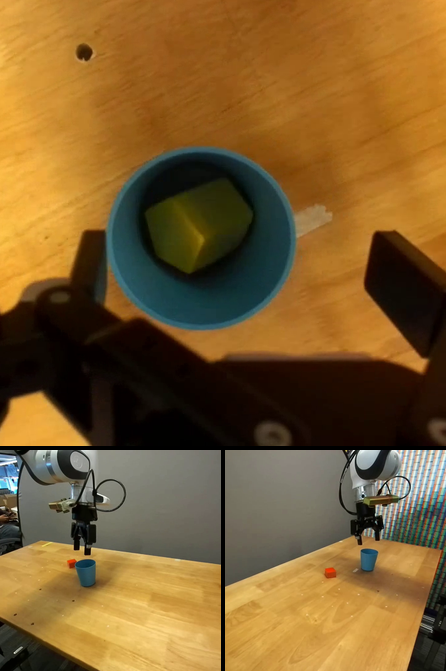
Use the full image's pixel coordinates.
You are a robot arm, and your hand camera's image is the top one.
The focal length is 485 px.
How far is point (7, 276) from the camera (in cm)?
30.3
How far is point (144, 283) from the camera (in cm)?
20.5
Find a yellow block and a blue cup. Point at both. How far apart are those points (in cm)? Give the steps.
Yellow block: at (196, 227), depth ~ 23.8 cm
Blue cup: at (207, 307), depth ~ 20.2 cm
Offset in the image plane ~ 3.2 cm
Depth offset = 23.8 - 20.2 = 3.6 cm
Distance = sqrt(offset in the image plane**2 + depth offset**2) = sqrt(3.2**2 + 3.6**2) = 4.8 cm
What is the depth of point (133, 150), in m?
0.287
